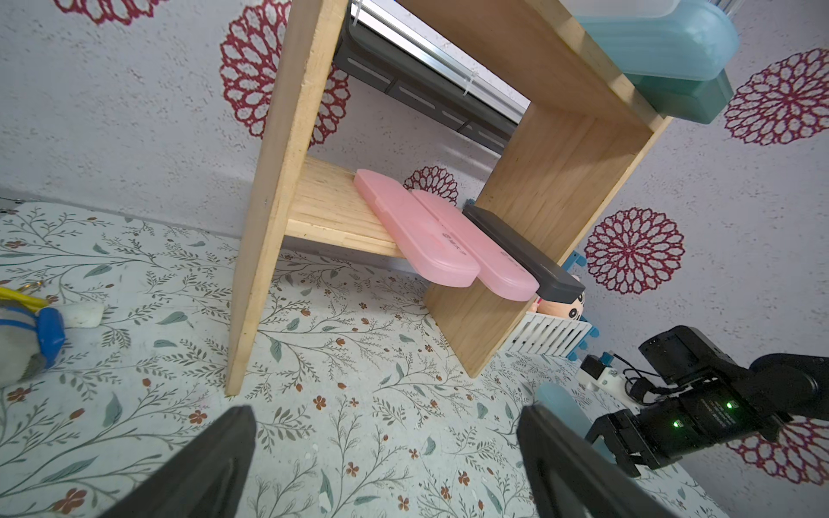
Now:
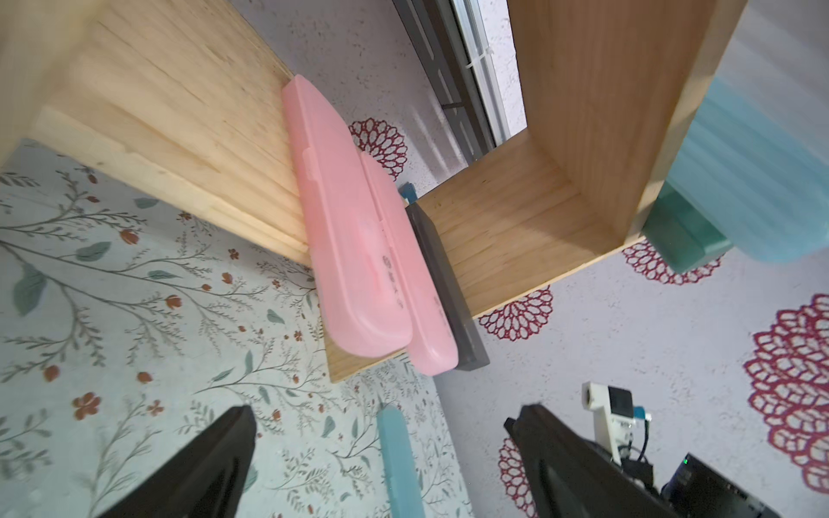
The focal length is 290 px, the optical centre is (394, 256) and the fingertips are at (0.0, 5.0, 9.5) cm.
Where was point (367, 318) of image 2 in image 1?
[442, 260]
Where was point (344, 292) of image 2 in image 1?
[421, 252]
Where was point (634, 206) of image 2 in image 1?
[621, 102]
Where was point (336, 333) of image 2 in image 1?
[423, 271]
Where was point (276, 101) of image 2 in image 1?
[352, 188]
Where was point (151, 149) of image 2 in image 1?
[319, 223]
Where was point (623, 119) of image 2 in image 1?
[559, 62]
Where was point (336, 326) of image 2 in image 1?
[421, 267]
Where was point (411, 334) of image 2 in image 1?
[479, 267]
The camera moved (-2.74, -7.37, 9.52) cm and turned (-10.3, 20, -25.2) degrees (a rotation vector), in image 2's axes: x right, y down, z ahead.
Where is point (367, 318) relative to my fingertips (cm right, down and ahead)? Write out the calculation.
In image 1: (442, 260)
Lens distortion: small
Corrected for the turn = (442, 260) rotated by (10.3, -20, 25.2) degrees = (348, 207)
Disparity in y = 207 - 318 = -111 px
Pixels from centre = 207 - 256 = -49 px
Depth = (focal length · move down - pixels from centre · move ahead) / disparity = (290 · (-7.37) - (-49) · 9.52) / (-111) = (-2137.3 - (-466.48)) / (-111) = -1670.82 / (-111) = 15.1 cm
Right of the camera ≈ -1.4 cm
Down from the camera ≈ 3.0 cm
From the fingertips = (right, down, depth) - fingertips = (-1.4, 3.0, 15.1) - (0.0, 5.0, 9.5) = (-1.4, -2.0, 5.6) cm
Between the fingers? no
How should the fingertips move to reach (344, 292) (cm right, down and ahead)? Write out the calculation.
In image 1: (421, 252)
Lens distortion: small
Corrected for the turn = (421, 252) rotated by (10.3, -20, 25.2) degrees = (332, 189)
Disparity in y = 189 - 292 = -103 px
Pixels from centre = 189 - 256 = -67 px
Depth = (focal length · move down - pixels from centre · move ahead) / disparity = (290 · (-7.37) - (-67) · 9.52) / (-103) = (-2137.3 - (-637.84)) / (-103) = -1499.46 / (-103) = 14.6 cm
Right of the camera = (x - centre x) · depth / focal length = (344 - 394) · 14.6 / 290 = -2.5 cm
Down from the camera = (y - centre y) · depth / focal length = (292 - 256) · 14.6 / 290 = 1.8 cm
From the fingertips = (right, down, depth) - fingertips = (-2.5, 1.8, 14.6) - (0.0, 5.0, 9.5) = (-2.5, -3.2, 5.1) cm
Between the fingers? no
